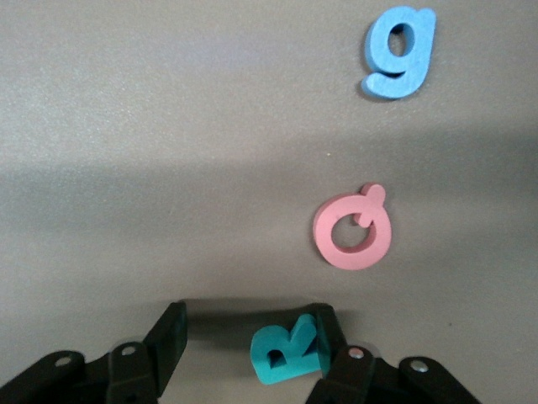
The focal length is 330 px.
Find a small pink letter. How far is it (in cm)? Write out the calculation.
Position in the image: (365, 205)
Edges: (341, 194), (369, 265)
Apparent size = √((369 - 341)² + (265 - 194)²) = 76 px
Actual size ≈ 3.4 cm
Depth = focal length × actual size / apparent size = 330 × 3.4 / 76 = 14.8 cm
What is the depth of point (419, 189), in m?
0.14
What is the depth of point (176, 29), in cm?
13.0
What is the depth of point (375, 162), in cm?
13.9
